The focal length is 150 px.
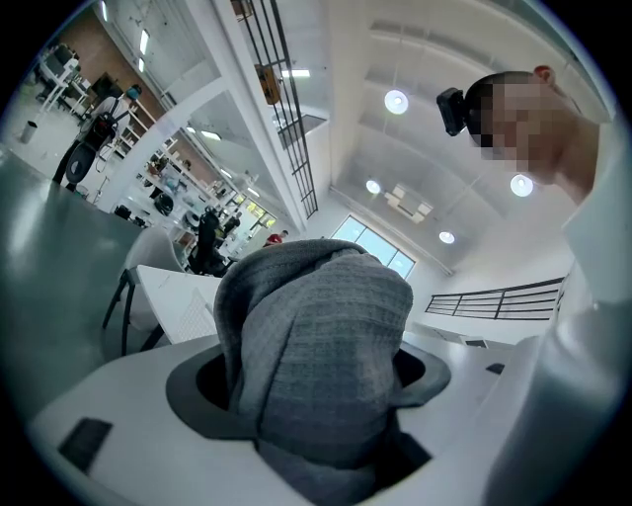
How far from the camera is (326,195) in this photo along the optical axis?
6387 mm

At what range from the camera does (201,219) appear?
1559mm

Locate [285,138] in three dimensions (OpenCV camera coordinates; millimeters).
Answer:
(-687, -2782, 3007)

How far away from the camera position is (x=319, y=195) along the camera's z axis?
19.305ft

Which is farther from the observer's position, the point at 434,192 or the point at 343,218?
the point at 343,218

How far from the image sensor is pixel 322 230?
6.112m

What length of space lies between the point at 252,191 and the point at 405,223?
20.048ft

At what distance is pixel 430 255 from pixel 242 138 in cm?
724.0

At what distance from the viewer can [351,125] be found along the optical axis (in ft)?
12.912

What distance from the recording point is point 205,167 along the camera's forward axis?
5.022 meters

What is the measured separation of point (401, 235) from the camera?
5338 millimetres

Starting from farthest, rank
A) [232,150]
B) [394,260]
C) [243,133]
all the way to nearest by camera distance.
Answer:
[394,260], [232,150], [243,133]

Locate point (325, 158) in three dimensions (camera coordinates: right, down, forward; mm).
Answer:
(372, -3382, 4684)

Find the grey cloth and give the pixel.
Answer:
(317, 346)

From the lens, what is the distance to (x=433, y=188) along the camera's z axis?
394.5 centimetres

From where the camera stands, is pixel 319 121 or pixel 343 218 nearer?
pixel 319 121

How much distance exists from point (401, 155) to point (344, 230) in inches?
139.24

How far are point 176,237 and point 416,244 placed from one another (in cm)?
732.8
